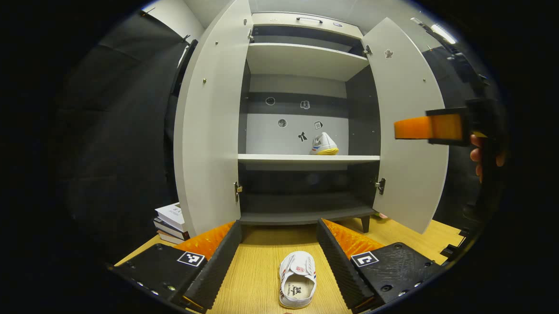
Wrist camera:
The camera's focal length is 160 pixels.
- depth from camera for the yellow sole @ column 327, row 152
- 16.6 inches
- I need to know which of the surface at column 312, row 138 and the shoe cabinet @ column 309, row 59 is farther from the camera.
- The surface at column 312, row 138
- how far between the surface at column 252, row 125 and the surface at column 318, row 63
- 16.9 inches
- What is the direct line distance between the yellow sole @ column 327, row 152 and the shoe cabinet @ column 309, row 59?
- 17.0 inches
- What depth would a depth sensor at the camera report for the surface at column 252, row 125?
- 26.3 inches
